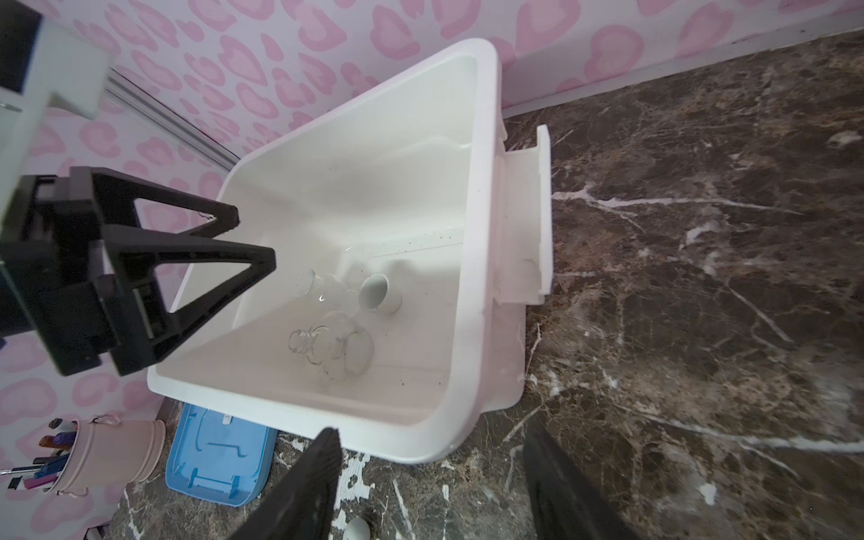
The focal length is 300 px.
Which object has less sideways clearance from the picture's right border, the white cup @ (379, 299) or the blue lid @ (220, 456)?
the white cup

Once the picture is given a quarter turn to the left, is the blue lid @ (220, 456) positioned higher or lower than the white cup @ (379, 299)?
lower

